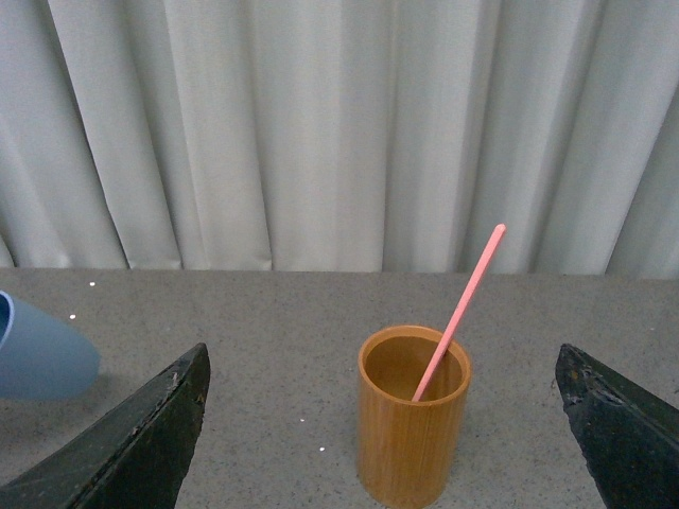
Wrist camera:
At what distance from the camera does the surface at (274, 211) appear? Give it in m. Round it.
0.63
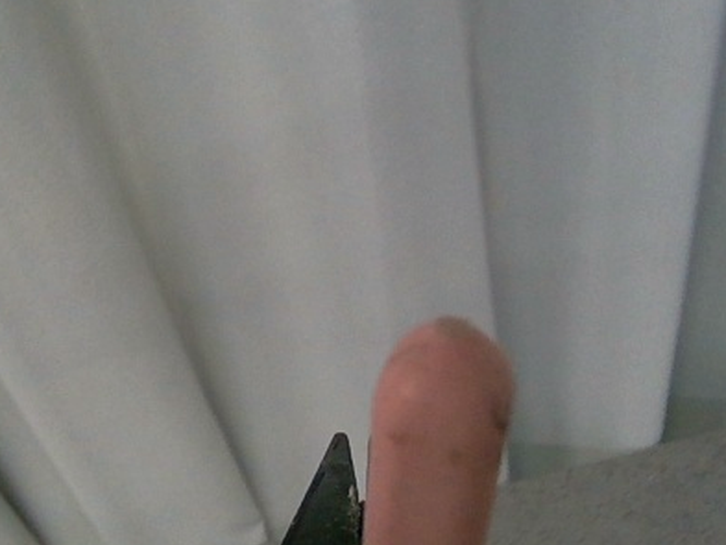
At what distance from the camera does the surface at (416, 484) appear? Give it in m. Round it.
0.06
